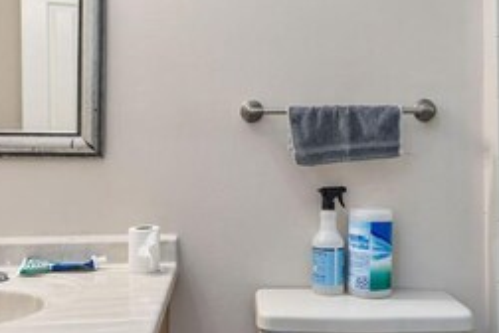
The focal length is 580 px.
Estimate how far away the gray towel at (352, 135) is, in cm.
131.6
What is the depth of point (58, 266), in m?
1.282
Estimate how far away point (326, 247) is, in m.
1.307
